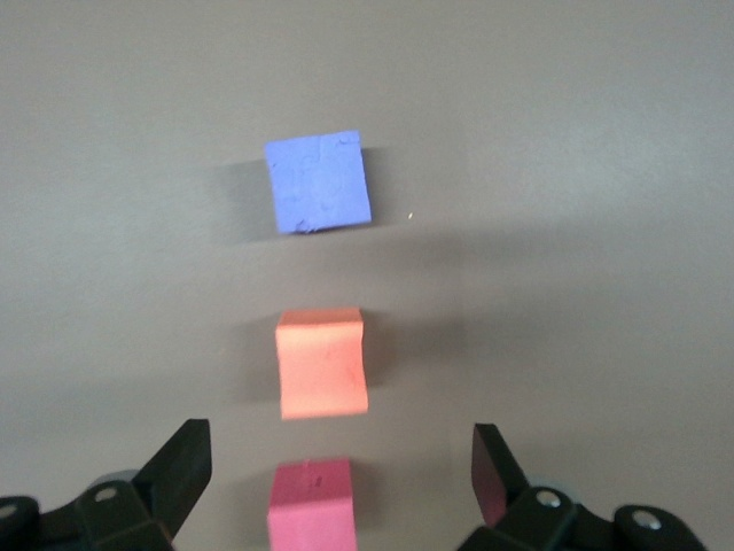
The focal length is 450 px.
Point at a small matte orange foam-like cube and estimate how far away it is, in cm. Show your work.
Pixel: (319, 341)
Edges: (279, 365), (361, 360)
Span in pixels = sqrt((361 - 279)^2 + (365 - 360)^2) = 82 px
Actual span ≈ 5.5 cm
Distance = focal length * actual span / span in pixels = 450 * 5.5 / 82 = 30.2 cm
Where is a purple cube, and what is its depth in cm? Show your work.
Pixel: (317, 171)
Edges: (311, 136), (324, 228)
Span in pixels = sqrt((324 - 311)^2 + (228 - 136)^2) = 93 px
Actual span ≈ 5.9 cm
Distance = focal length * actual span / span in pixels = 450 * 5.9 / 93 = 28.5 cm
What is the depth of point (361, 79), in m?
0.339
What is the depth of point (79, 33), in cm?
31.6
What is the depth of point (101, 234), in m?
0.332
